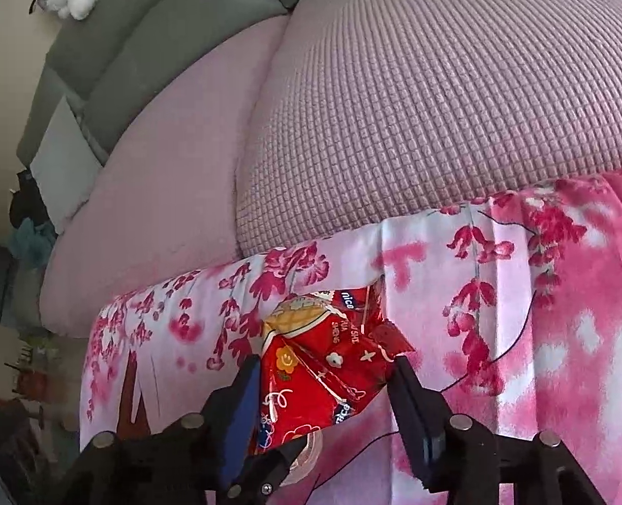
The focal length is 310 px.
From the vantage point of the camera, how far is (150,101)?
0.702 metres

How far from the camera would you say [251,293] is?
0.198 meters

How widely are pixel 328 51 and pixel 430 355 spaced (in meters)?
0.270

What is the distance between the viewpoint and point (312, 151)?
8.68 inches

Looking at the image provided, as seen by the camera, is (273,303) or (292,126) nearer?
(273,303)

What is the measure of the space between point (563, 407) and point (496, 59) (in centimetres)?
19.3

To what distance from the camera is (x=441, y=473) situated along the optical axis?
60 millimetres

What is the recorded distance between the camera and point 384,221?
0.553 ft

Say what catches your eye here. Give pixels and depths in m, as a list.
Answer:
- red snack packet (312, 379): 0.108 m
- blanket (571, 328): 0.089 m

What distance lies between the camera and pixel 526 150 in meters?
0.128

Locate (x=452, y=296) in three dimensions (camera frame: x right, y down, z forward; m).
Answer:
(0.062, 0.019, 0.126)

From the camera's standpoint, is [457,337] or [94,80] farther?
[94,80]

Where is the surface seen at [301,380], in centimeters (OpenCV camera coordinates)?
(-0.4, 4.6, 10.7)

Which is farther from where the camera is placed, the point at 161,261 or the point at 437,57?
the point at 161,261

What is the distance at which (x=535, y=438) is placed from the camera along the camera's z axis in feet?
0.195

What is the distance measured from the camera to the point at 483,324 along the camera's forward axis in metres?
0.113

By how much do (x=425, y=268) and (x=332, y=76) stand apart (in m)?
0.181

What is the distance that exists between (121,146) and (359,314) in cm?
86.0
